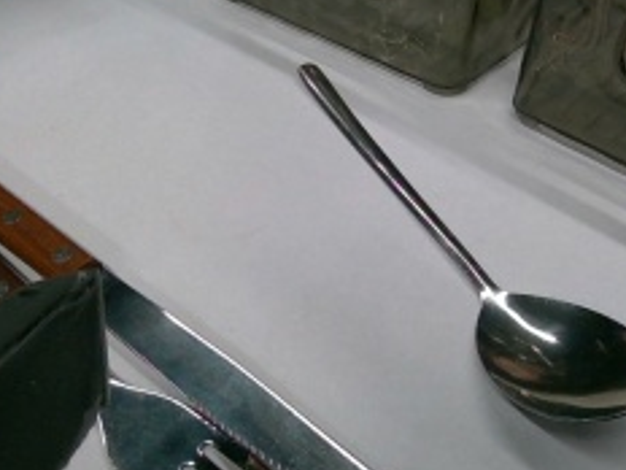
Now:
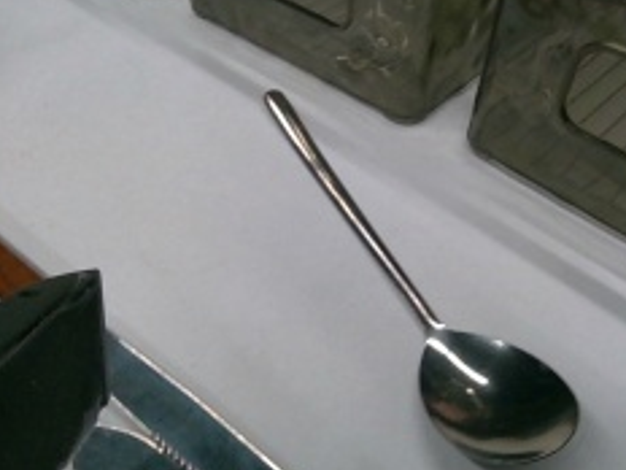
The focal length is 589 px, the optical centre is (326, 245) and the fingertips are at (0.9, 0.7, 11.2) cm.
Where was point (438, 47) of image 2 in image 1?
[481, 14]
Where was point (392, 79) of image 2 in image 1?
[433, 49]
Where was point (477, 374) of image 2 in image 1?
[543, 333]
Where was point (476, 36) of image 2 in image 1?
[519, 2]
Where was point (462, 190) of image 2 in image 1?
[511, 157]
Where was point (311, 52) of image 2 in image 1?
[347, 27]
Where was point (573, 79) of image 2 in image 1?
out of view
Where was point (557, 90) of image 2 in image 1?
[615, 40]
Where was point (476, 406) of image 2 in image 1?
[542, 363]
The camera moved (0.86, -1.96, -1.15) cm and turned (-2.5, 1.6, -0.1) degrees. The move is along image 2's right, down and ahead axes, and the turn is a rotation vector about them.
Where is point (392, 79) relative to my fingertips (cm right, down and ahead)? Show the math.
In image 1: (433, 49)
Lens distortion: small
Without the rotation = (433, 49) rotated by (2.5, -1.6, 0.1) degrees = (418, 21)
Parallax in y = 21 - 79 = -58 px
Pixels from centre = 21 - 245 = -224 px
Depth = (focal length · move down - pixels from centre · move ahead) / parallax = (589 · (-1.96) - (-224) · (-1.15)) / (-58) = (-1154.44 - 257.6) / (-58) = -1412.04 / (-58) = 24.3 cm
Right of the camera = (x - centre x) · depth / focal length = (392 - 326) · 24.3 / 589 = 2.7 cm
Down from the camera = (y - centre y) · depth / focal length = (79 - 245) · 24.3 / 589 = -6.8 cm
From the fingertips = (right, down, depth) - fingertips = (2.7, -6.8, 24.3) - (0.9, 0.7, 11.2) = (1.8, -7.5, 13.1) cm
Between the fingers? no
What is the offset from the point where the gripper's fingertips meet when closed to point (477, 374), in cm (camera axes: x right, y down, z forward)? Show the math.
In image 1: (543, 333)
Lens distortion: small
Without the rotation = (543, 333) rotated by (2.5, -1.6, 0.1) degrees = (523, 307)
Parallax in y = 307 - 374 = -67 px
Pixels from centre = 307 - 245 = 62 px
Depth = (focal length · move down - pixels from centre · move ahead) / parallax = (589 · (-1.96) - 62 · (-1.15)) / (-67) = (-1154.44 - (-71.3)) / (-67) = -1083.14 / (-67) = 16.2 cm
Right of the camera = (x - centre x) · depth / focal length = (477 - 326) · 16.2 / 589 = 4.2 cm
Down from the camera = (y - centre y) · depth / focal length = (374 - 245) · 16.2 / 589 = 3.5 cm
From the fingertips = (right, down, depth) - fingertips = (4.2, 3.5, 16.2) - (0.9, 0.7, 11.2) = (3.3, 2.8, 5.0) cm
Between the fingers? no
